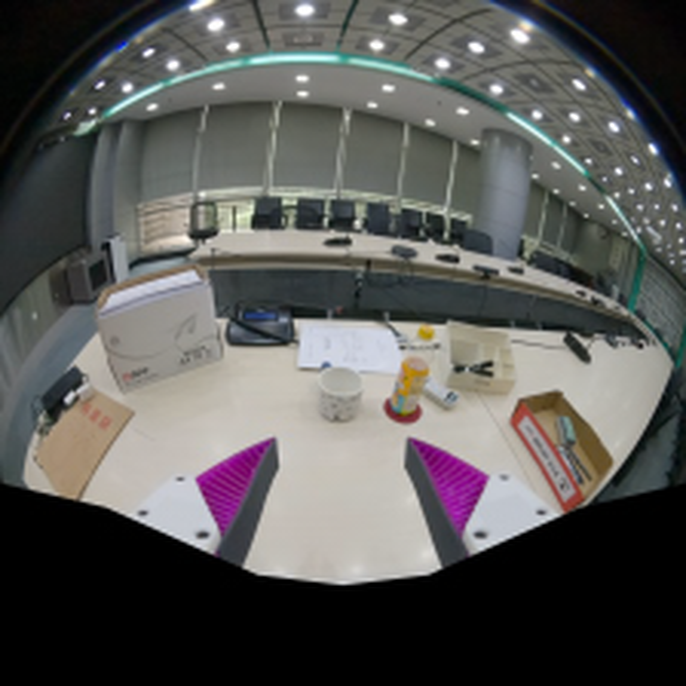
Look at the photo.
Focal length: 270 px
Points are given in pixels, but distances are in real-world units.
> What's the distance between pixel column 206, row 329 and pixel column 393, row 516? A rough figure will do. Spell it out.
Fifty-eight centimetres.
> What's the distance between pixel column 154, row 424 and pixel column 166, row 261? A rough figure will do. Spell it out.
Four hundred seventy-one centimetres.
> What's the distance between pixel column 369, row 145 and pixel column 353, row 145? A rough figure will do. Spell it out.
Thirty-three centimetres.
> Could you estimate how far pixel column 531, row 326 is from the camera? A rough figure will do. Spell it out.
Three hundred twenty-three centimetres.
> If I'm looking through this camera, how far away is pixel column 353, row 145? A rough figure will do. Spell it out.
Four hundred thirty-one centimetres.
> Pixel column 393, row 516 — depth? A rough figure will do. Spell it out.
Thirty-eight centimetres.
